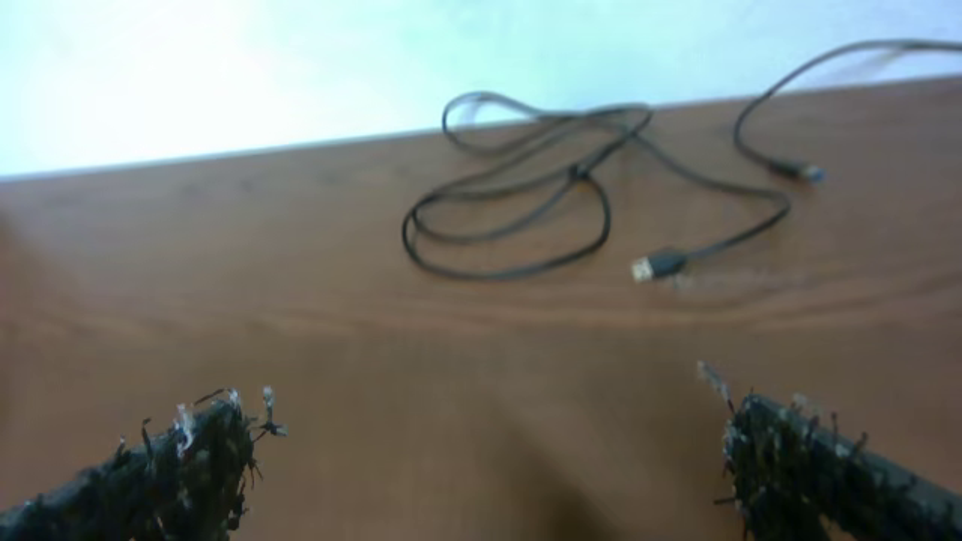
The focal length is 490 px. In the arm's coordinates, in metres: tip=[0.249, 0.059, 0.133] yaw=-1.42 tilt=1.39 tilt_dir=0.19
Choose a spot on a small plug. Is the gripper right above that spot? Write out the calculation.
Small plug: pixel (663, 263)
Spot straight below the gripper: below the picture
Error right in the picture ≈ 0.100 m
Error up in the picture ≈ 0.210 m
Picture right, in the arm's axes = (cos(yaw), sin(yaw)) = (cos(-1.42), sin(-1.42)) = (0.150, -0.989)
Picture up, in the arm's axes = (-sin(yaw), cos(yaw)) = (0.989, 0.150)
Move = error right × picture right + error up × picture up = 0.100 × (0.150, -0.989) + 0.210 × (0.989, 0.150) = (0.223, -0.067) m
New position = tip + move = (0.249, 0.059) + (0.223, -0.067) = (0.472, -0.008) m
Length of the move = √(0.223² + (-0.067)²) = 0.233 m
Lined up (within 0.02 m)? 0.233 ≥ 0.02, so no
